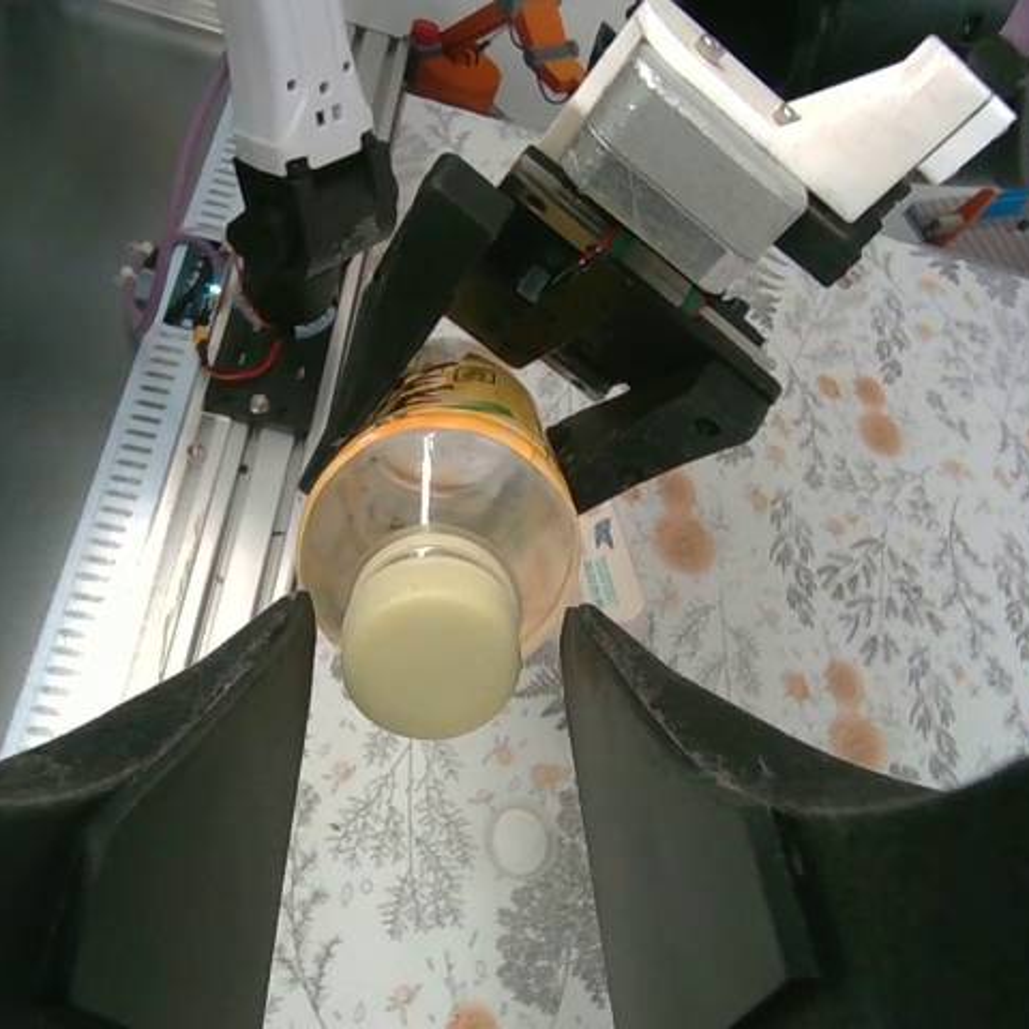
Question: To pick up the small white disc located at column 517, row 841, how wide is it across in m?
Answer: Around 0.034 m, I'd say.

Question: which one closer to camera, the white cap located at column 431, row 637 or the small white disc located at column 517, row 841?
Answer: The white cap, I think.

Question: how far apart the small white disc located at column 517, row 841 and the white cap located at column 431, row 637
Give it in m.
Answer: About 0.385 m.

